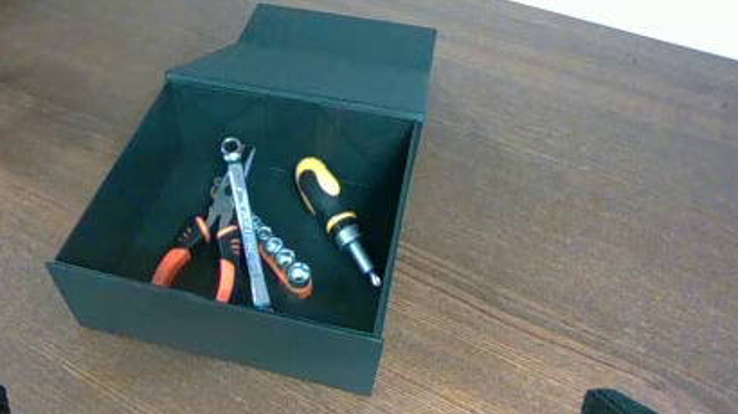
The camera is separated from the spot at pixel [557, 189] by 51.6 centimetres.
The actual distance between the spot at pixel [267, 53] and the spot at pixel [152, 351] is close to 31.7 centimetres.
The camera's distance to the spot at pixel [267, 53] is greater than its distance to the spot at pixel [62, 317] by 18.2 centimetres.
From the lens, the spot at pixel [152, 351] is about 37.9 centimetres away.
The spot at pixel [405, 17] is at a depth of 66.7 centimetres.
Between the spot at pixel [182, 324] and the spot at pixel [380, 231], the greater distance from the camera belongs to the spot at pixel [380, 231].
